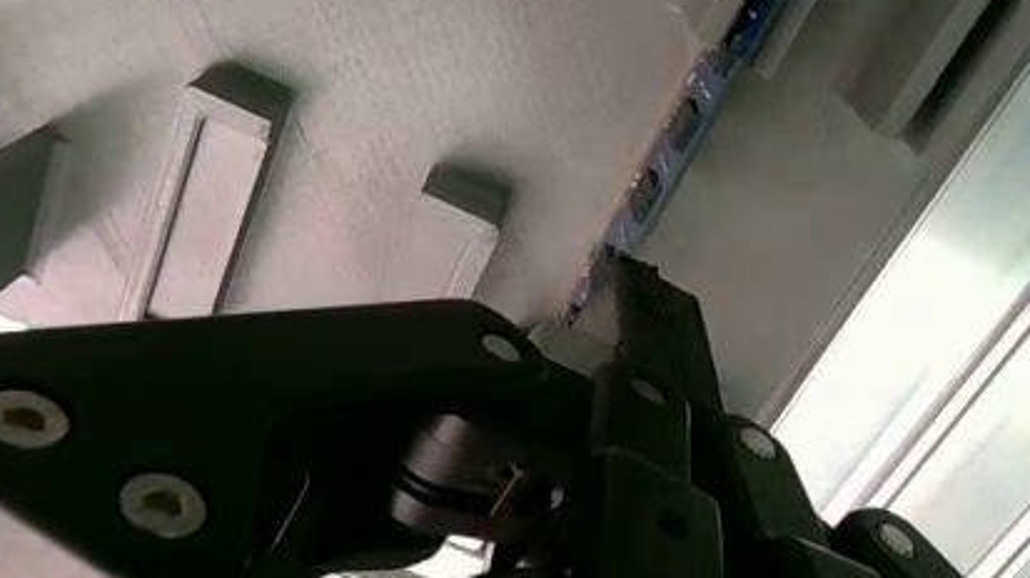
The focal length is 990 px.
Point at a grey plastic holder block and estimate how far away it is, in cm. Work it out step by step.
Pixel: (235, 113)
Edges: (158, 185), (248, 215)
Size in the image = √((248 - 158)² + (215 - 185)²) = 95 px
True size ≈ 1.7 cm
Depth = focal length × true size / size in the image = 990 × 1.7 / 95 = 17.7 cm
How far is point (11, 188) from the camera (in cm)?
18.8
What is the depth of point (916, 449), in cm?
24.1
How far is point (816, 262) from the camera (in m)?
0.211
